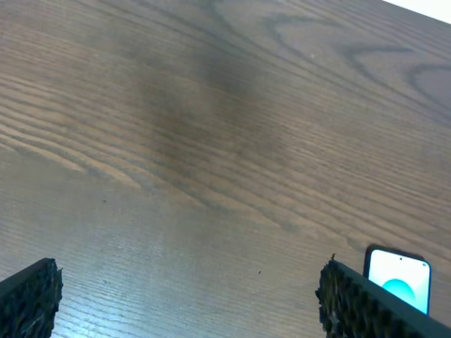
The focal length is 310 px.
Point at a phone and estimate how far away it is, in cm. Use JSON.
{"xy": [396, 268], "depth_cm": 34.0}
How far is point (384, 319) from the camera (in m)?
0.07
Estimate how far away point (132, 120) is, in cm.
34.8
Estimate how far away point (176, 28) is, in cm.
38.0
